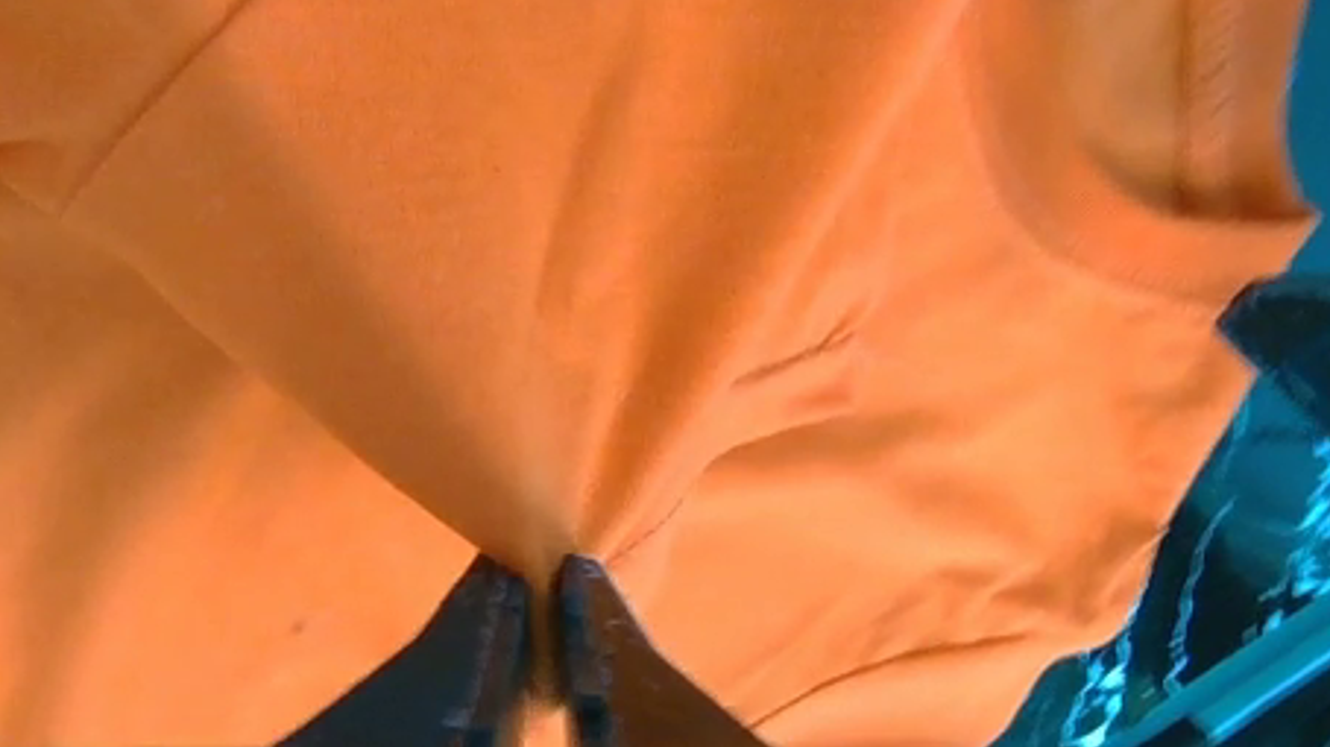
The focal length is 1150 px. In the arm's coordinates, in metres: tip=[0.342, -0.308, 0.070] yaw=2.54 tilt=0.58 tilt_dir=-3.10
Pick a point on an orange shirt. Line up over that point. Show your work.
Orange shirt: pixel (224, 171)
Going straight down, the gripper lands at: (499, 518)
Error right in the image ≈ -0.024 m
Error up in the image ≈ 0.043 m
Image right, in the arm's axes = (cos(yaw), sin(yaw)) = (cos(2.54), sin(2.54)) = (-0.824, 0.566)
Image up, in the arm's axes = (-sin(yaw), cos(yaw)) = (-0.566, -0.824)
Move = error right × image right + error up × image up = -0.024 × (-0.824, 0.566) + 0.043 × (-0.566, -0.824) = (-0.005, -0.049) m
New position = tip + move = (0.342, -0.308) + (-0.005, -0.049) = (0.337, -0.357) m
Distance to move = √((-0.005)² + (-0.049)²) = 0.049 m
Lined up already (within 0.02 m)? 0.049 ≥ 0.02, so no
